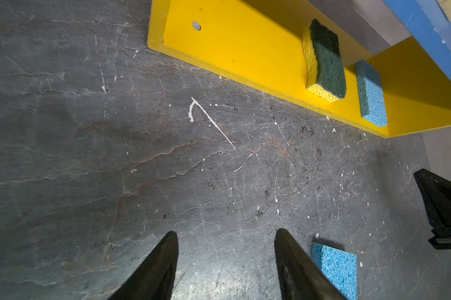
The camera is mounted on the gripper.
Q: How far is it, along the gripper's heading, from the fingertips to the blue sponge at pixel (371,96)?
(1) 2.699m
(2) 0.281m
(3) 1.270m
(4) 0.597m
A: (2) 0.281m
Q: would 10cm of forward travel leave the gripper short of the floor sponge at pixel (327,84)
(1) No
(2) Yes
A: (2) Yes
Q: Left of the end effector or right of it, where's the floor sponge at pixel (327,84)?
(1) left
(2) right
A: (2) right
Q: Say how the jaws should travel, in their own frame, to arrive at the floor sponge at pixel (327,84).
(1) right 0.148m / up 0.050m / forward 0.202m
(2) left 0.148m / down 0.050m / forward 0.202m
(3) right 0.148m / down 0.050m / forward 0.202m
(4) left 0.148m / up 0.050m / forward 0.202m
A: (1) right 0.148m / up 0.050m / forward 0.202m
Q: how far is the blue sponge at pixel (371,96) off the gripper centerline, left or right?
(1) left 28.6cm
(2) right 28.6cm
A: (2) right 28.6cm
